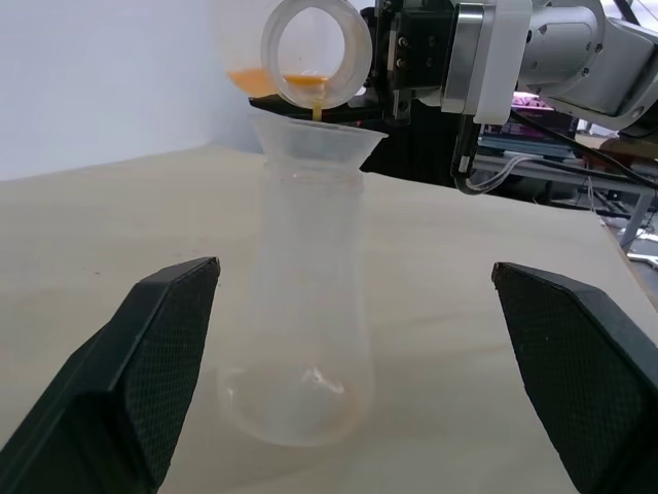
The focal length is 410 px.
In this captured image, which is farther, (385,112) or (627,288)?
(627,288)

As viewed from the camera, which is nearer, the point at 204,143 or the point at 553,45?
the point at 553,45

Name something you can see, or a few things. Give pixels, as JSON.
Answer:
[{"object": "bottle", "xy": [308, 298]}, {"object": "clear funnel", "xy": [317, 138]}]

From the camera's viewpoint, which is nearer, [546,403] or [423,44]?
[546,403]

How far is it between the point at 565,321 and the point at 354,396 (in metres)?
0.190

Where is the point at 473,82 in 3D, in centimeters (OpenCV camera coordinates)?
(6.6, -7.7, 18.5)

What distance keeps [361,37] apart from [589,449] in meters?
0.187

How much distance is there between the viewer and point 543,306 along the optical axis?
0.265ft

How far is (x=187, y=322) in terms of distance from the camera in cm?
8.0

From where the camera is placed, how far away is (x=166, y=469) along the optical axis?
0.232 ft

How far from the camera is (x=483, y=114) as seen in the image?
7.27 inches

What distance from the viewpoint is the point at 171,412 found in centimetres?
7.2

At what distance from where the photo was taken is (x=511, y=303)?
9.3 cm

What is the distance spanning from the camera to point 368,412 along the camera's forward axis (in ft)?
0.776

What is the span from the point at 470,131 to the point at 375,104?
0.168ft

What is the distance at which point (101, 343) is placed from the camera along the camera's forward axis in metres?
0.061

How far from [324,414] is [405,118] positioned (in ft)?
0.559

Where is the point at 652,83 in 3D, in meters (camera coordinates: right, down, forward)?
(0.195, -0.100, 0.241)
